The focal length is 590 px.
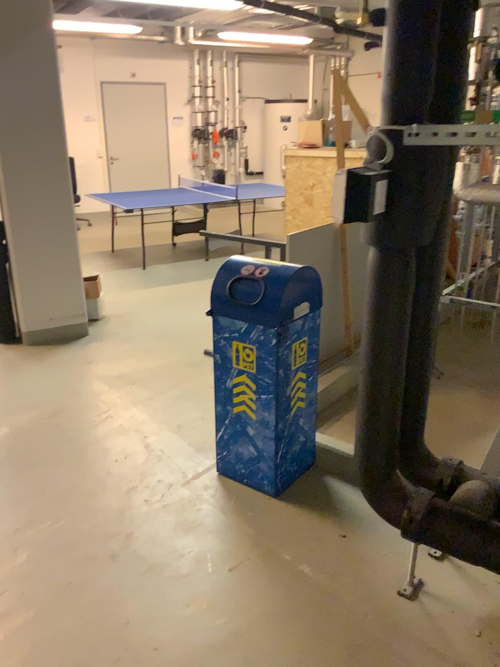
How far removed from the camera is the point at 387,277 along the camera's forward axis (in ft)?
6.18

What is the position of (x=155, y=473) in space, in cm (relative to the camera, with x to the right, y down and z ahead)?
(-47, 70, 293)

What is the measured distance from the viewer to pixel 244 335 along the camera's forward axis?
2592 millimetres

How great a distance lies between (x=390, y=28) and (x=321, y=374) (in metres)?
2.56

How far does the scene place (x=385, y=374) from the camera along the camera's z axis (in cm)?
198

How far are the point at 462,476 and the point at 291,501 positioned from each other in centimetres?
83

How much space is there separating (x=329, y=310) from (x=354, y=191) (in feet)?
8.45

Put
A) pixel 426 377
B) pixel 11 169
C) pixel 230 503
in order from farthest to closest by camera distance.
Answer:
pixel 11 169 → pixel 230 503 → pixel 426 377

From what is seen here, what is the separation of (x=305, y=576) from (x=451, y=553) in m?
0.58

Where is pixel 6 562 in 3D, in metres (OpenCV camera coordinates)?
(-0.98, 0.92, 2.36)

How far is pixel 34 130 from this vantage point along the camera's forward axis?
13.7ft

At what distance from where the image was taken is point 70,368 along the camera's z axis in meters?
4.15

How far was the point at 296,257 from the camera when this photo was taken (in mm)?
3859

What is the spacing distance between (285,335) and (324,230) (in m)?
1.63

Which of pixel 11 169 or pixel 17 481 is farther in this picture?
pixel 11 169

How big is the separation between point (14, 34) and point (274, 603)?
388 cm

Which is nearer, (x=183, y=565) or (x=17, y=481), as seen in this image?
(x=183, y=565)

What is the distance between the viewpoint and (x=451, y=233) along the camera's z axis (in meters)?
4.08

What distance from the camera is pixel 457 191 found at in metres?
3.35

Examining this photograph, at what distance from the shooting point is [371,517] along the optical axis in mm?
2578

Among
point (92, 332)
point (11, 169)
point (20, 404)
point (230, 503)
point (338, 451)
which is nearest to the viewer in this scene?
point (230, 503)

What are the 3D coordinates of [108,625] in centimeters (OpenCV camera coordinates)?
(-49, 102, 206)

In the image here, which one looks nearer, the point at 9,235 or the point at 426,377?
the point at 426,377
